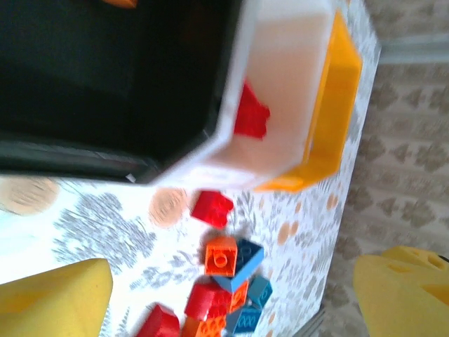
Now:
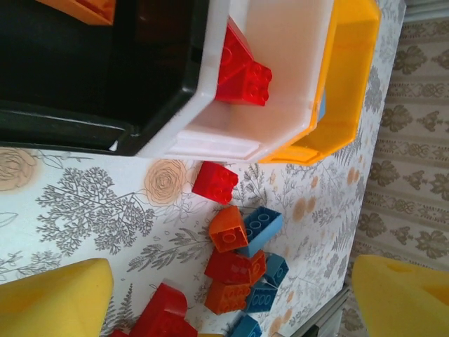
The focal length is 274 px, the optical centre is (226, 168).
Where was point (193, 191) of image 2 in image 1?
[192, 216]
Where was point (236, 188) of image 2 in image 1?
[229, 213]
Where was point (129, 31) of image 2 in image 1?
[152, 74]
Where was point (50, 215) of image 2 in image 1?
[64, 238]
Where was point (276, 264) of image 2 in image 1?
[262, 286]
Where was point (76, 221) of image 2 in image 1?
[86, 244]
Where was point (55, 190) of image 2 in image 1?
[71, 215]
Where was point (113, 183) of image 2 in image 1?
[122, 208]
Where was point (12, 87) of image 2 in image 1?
[46, 121]
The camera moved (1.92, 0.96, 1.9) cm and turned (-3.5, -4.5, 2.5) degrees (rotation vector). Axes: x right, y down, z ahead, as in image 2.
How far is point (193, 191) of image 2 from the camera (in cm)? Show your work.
Same point in image 1: (192, 216)
Lens distortion: small
With the camera's turn undone = (192, 216) rotated by (3.5, 4.5, -2.5) degrees = (216, 200)
Parallax in x = 216 - 193 = 23 px
Pixels from centre = 216 - 226 = -10 px
Depth = (focal length * move right - pixels from centre * move ahead) / parallax = (274 * 1.92 - (-10) * 1.9) / 23 = (526.08 - (-19)) / 23 = 545.08 / 23 = 23.7 cm
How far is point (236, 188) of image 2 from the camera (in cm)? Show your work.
Same point in image 1: (229, 213)
Lens distortion: small
With the camera's turn undone = (229, 213) rotated by (3.5, 4.5, -2.5) degrees = (252, 195)
Parallax in x = 252 - 236 = 16 px
Pixels from centre = 252 - 226 = 26 px
Depth = (focal length * move right - pixels from centre * move ahead) / parallax = (274 * 1.92 - 26 * 1.9) / 16 = (526.08 - 49.4) / 16 = 476.68 / 16 = 29.8 cm
